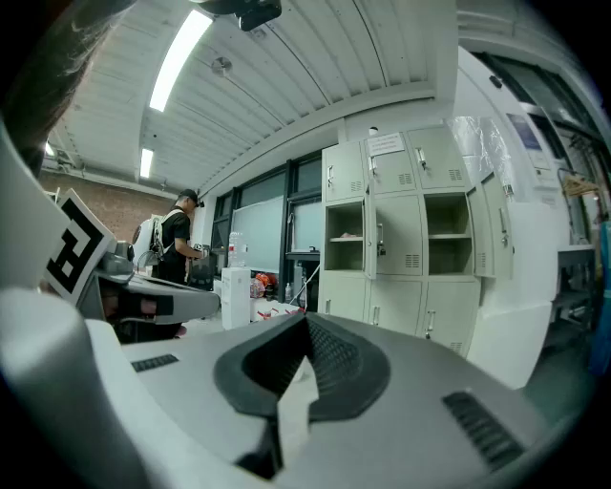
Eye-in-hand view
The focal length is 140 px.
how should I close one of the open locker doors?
push it gently by its outer edge, swinging it on its hinges
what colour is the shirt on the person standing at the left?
black
Which is at less depth: the point at (232, 208) or the point at (353, 299)?
The point at (353, 299) is closest.
Would you say the point at (232, 186) is behind the point at (263, 208), depth-wise, from the camera's view? Write 1 for yes and 0 for no.
1
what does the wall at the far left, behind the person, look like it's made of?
It looks like brick.
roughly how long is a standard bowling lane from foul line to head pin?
It's about 18.3 metres, or 60 feet.
Depth estimate for the lockers at (401, 239), please.
Around 2.2 ft.
